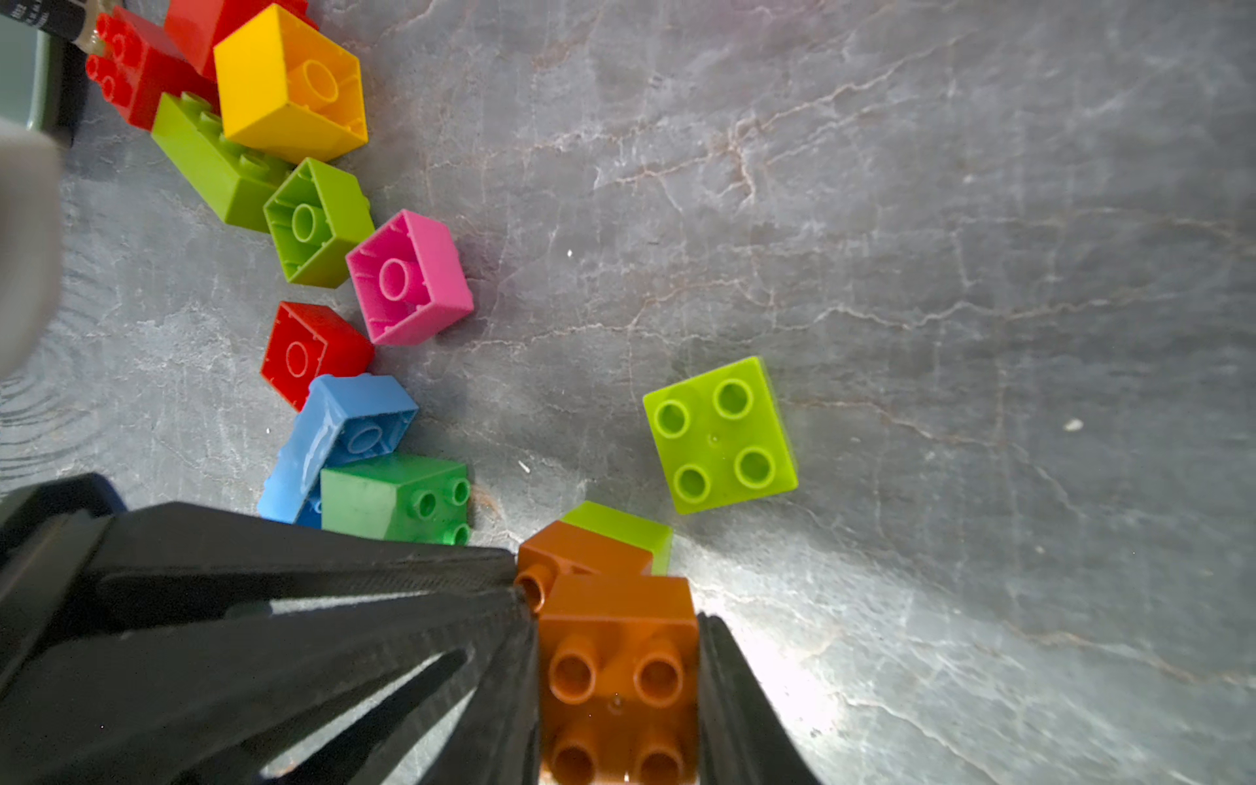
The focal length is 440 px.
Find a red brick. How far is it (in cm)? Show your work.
Location: (312, 354)
Endpoints: (275, 389), (341, 317)
Size in pixels = sqrt((341 - 275)^2 + (389 - 317)^2) = 98 px
Physical size ≈ 3.7 cm
Depth = focal length * physical size / size in pixels = 440 * 3.7 / 98 = 16.6 cm
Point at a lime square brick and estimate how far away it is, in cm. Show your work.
Location: (721, 436)
Endpoints: (661, 459), (780, 421)
Size in pixels = sqrt((780 - 661)^2 + (459 - 421)^2) = 125 px
Physical size ≈ 3.2 cm
Depth = focal length * physical size / size in pixels = 440 * 3.2 / 125 = 11.3 cm
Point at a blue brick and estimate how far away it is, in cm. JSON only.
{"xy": [348, 436], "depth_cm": 16.1}
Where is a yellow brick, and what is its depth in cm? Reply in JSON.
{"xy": [292, 86], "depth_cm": 15.3}
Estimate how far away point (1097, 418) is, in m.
0.098
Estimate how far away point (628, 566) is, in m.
0.113
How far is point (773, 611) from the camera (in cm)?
12.8
